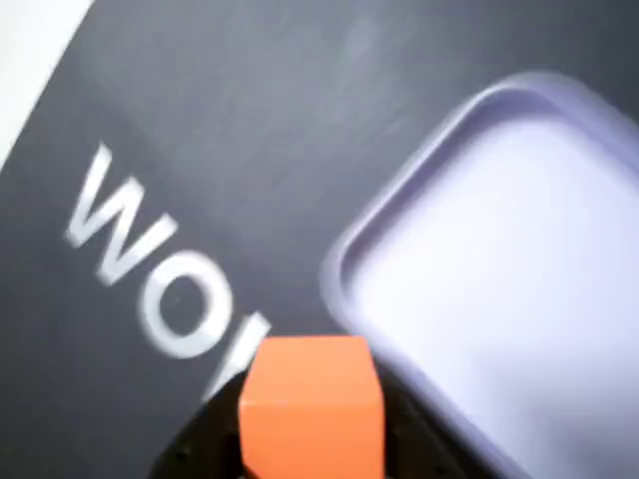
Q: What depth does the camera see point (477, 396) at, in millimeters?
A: 103mm
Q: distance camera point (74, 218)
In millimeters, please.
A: 142mm
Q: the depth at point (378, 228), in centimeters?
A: 11cm
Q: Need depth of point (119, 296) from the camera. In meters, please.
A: 0.14m
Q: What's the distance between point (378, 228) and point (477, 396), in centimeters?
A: 6cm
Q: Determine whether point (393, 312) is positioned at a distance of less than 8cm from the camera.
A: no
